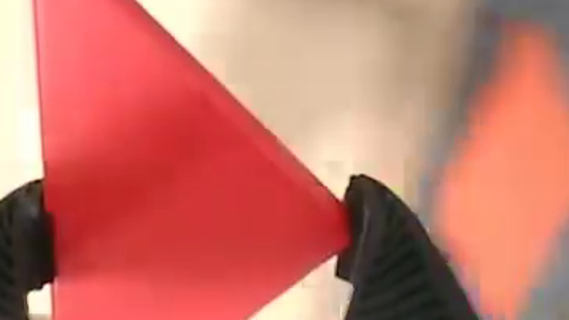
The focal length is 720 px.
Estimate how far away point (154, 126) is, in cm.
10.6
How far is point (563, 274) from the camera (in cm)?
17.8
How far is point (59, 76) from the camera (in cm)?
10.2
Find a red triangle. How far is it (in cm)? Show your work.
Pixel: (129, 134)
Edges: (45, 178), (295, 160)
Apparent size = √((295 − 45)² + (178 − 160)²) = 251 px
Actual size ≈ 3.9 cm
Depth = focal length × actual size ÷ apparent size = 720 × 3.9 ÷ 251 = 11.2 cm
